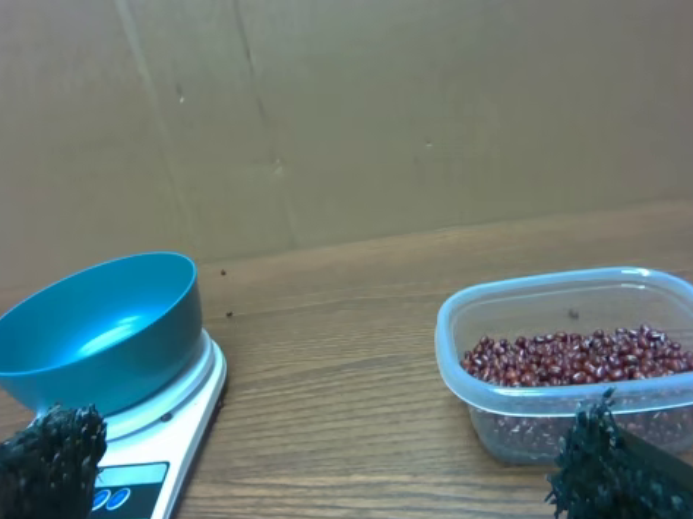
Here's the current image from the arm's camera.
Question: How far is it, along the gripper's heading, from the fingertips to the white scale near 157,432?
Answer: 18.7 centimeters ahead.

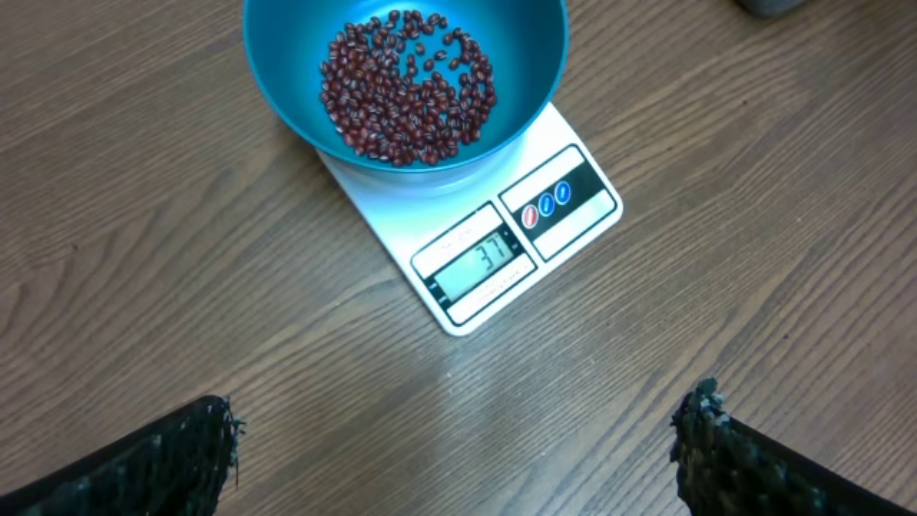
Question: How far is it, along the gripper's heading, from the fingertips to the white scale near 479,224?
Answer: 21.4 centimeters ahead.

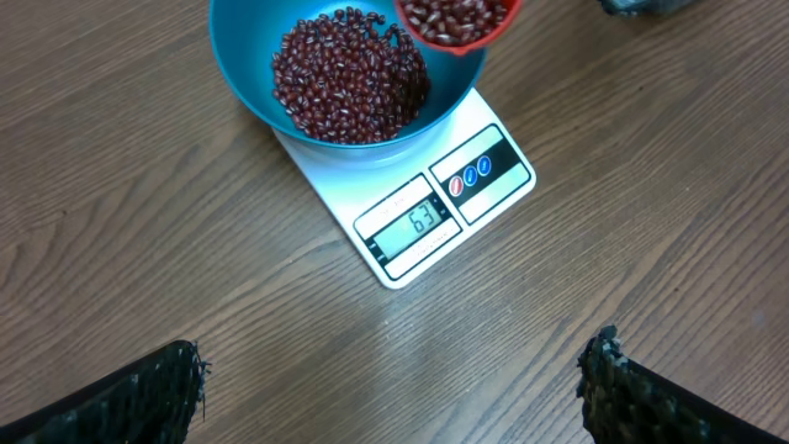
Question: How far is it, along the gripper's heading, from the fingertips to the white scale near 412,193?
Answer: 21.4 centimeters ahead.

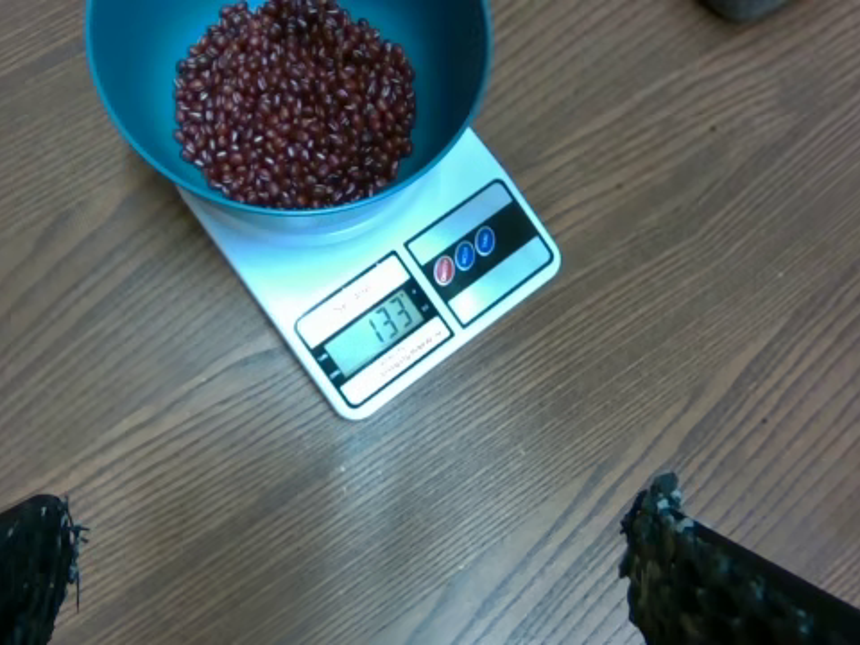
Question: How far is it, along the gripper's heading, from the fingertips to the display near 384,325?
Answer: 20.2 centimeters ahead.

